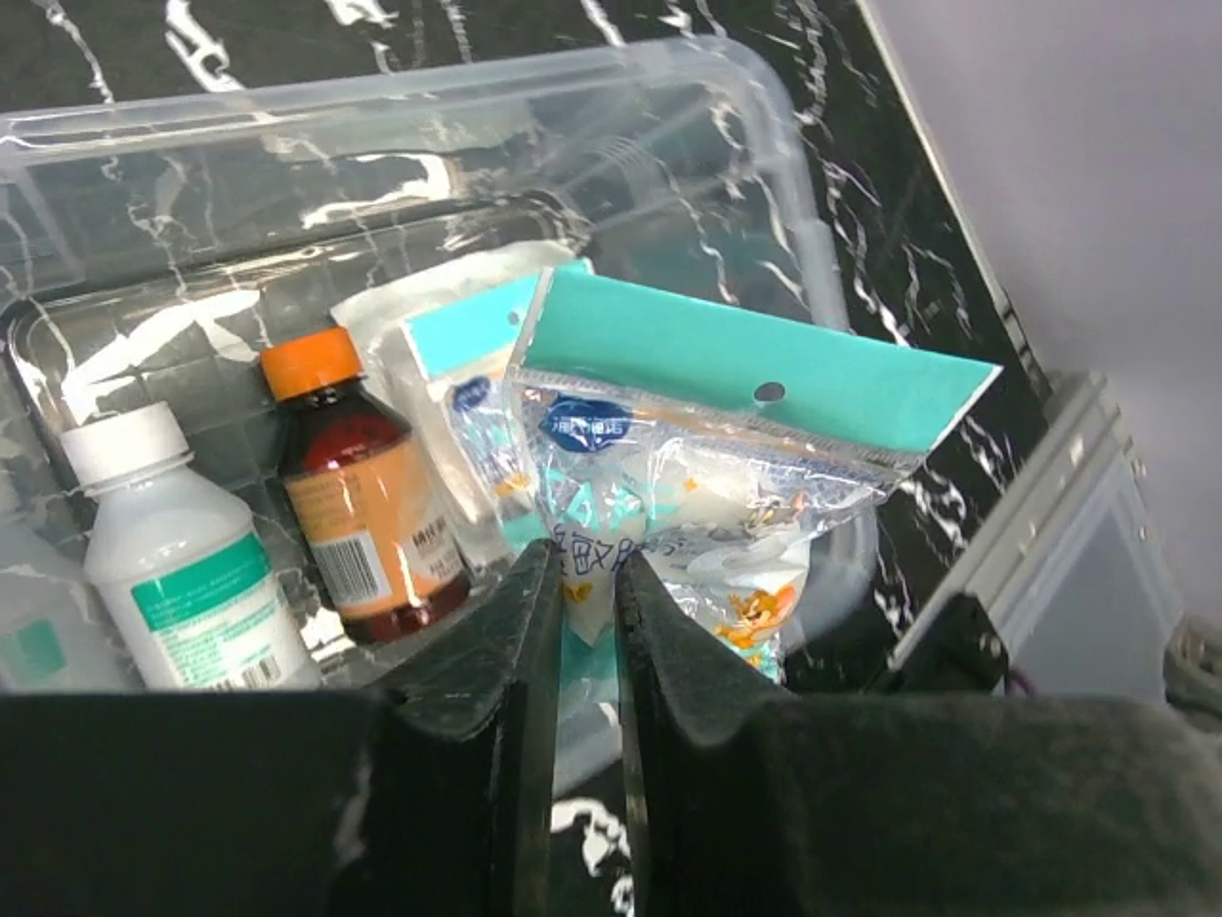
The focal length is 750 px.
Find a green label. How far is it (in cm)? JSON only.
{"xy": [205, 583], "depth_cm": 20.7}
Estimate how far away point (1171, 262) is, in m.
0.42
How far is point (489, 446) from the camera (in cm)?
26.2
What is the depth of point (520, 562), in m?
0.13
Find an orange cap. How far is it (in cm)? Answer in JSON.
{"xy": [312, 363], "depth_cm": 22.7}
